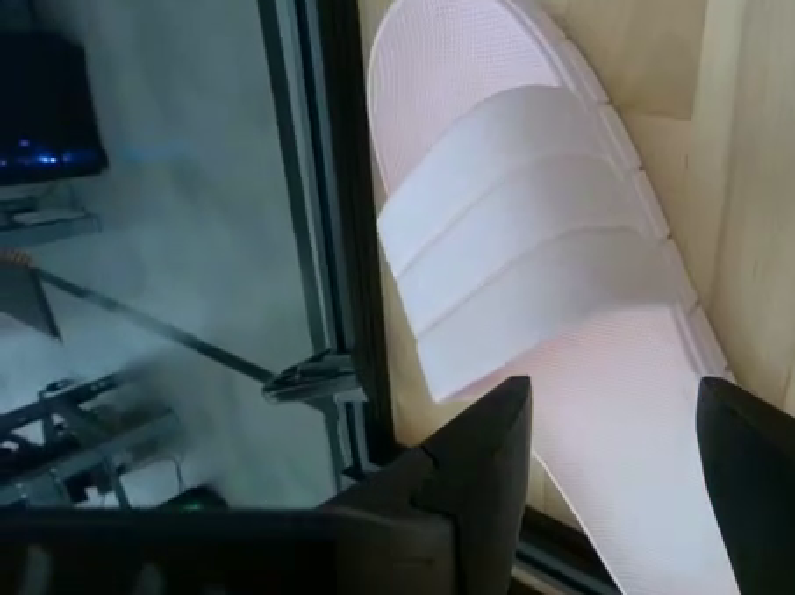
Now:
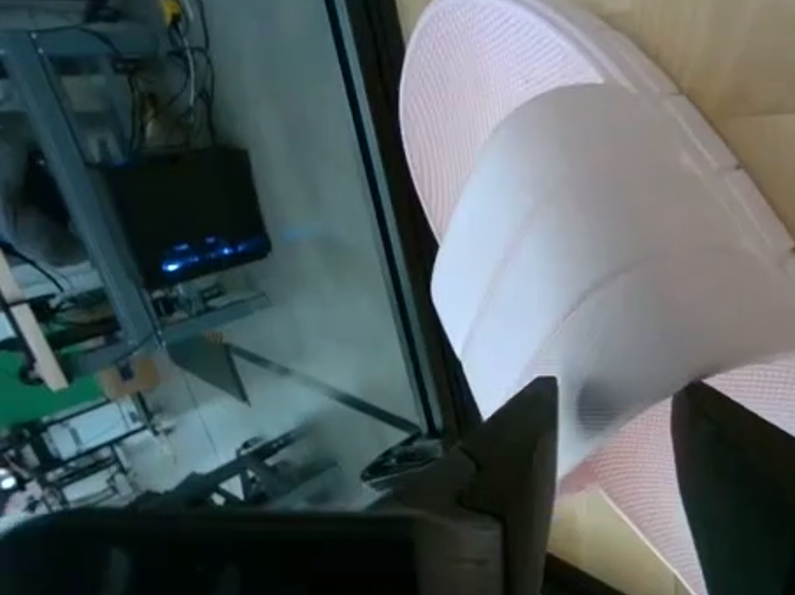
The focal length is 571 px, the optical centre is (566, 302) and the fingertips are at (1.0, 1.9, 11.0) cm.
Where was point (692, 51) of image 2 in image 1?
[610, 53]
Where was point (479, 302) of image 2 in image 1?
[427, 243]
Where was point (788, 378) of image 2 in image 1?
[649, 322]
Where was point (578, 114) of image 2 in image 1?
[537, 112]
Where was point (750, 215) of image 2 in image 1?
[646, 209]
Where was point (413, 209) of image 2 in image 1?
[352, 150]
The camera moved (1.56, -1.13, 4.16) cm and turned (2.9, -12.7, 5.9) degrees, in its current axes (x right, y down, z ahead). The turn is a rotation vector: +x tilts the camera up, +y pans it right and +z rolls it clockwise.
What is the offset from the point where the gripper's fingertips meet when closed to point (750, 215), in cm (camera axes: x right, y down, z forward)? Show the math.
Same point in image 1: (646, 209)
Lens distortion: too large to triangulate
Depth by eye ≈ 13.7 cm
Right of the camera = (x - centre x) * depth / focal length = (750 - 566) * 13.7 / 571 = 4.4 cm
Down from the camera = (y - centre y) * depth / focal length = (215 - 302) * 13.7 / 571 = -2.1 cm
From the fingertips = (right, down, depth) - fingertips = (4.4, -2.1, 13.7) - (1.0, 1.9, 11.0) = (3.4, -4.0, 2.7) cm
Would the fingertips close on that exact spot? no
